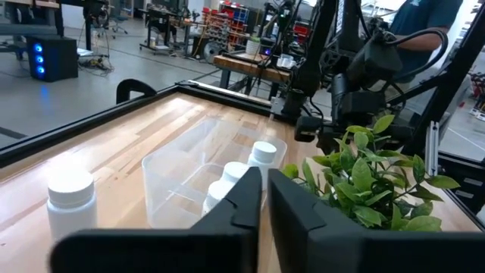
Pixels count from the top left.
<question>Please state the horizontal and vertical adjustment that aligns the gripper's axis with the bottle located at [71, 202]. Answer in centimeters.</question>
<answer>You'd move 17 cm to the left and 7 cm down.</answer>
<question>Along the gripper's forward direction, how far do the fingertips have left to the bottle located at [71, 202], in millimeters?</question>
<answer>91 mm forward.</answer>
